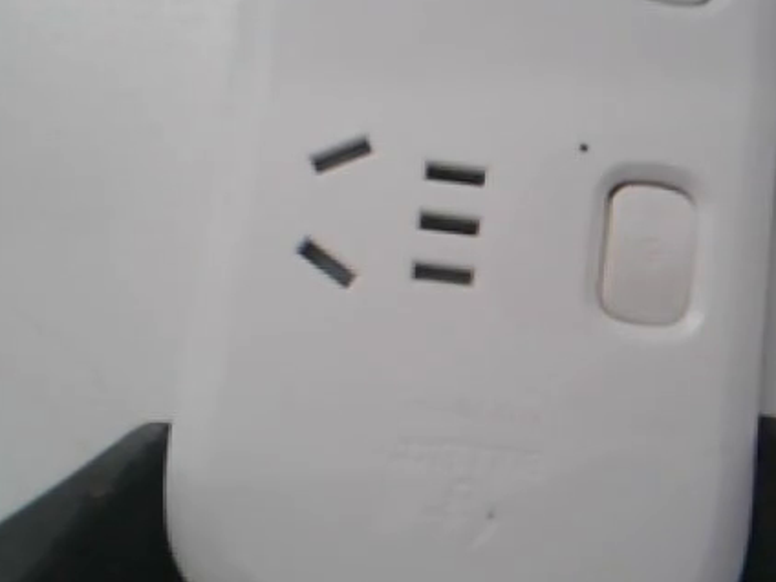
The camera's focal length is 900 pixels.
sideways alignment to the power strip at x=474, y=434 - 0.1 cm right.
